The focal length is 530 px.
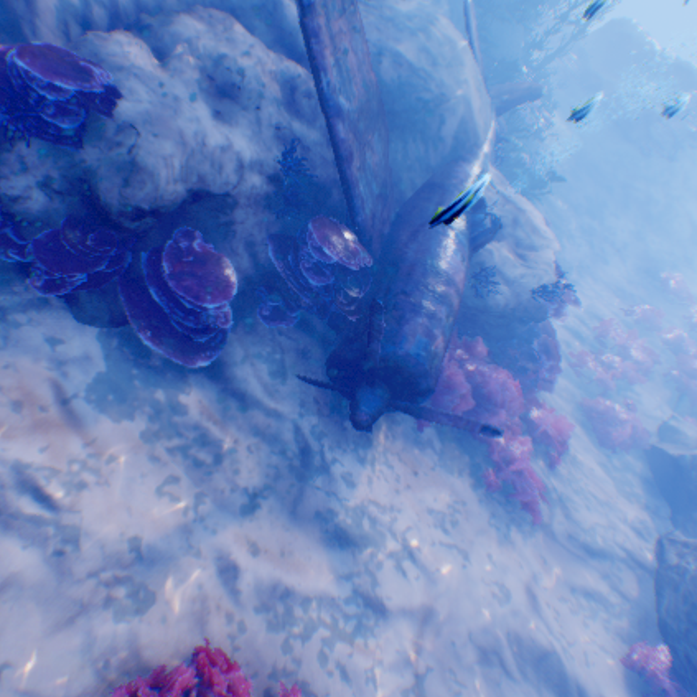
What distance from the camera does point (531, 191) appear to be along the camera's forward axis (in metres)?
17.6

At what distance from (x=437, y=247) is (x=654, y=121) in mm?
19179

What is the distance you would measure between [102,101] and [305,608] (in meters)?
5.80

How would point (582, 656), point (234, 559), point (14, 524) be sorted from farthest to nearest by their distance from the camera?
point (582, 656) > point (234, 559) > point (14, 524)

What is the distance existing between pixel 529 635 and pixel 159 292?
684 centimetres

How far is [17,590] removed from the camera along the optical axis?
14.1 ft

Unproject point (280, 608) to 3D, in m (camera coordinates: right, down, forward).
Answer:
(-0.70, 2.63, 5.75)

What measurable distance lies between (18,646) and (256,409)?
3.21m

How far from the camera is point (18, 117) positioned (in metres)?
4.88

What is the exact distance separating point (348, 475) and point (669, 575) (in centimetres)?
585

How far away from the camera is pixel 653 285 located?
20.0 meters

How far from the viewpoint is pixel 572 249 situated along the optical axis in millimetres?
18604

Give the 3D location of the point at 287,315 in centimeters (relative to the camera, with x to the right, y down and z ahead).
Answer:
(-85, -50, 734)

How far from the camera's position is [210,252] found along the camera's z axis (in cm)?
592

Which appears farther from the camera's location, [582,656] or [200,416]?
[582,656]

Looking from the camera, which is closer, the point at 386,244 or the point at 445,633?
the point at 445,633

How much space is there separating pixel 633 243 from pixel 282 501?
1937cm

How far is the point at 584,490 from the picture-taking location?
10757 millimetres

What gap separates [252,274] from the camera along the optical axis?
726 cm

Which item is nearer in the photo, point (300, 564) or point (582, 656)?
point (300, 564)

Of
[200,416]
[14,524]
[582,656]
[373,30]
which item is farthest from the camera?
[373,30]

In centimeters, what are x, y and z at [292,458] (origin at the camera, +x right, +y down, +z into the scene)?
(-70, 134, 678)

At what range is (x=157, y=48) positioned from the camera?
6250 mm
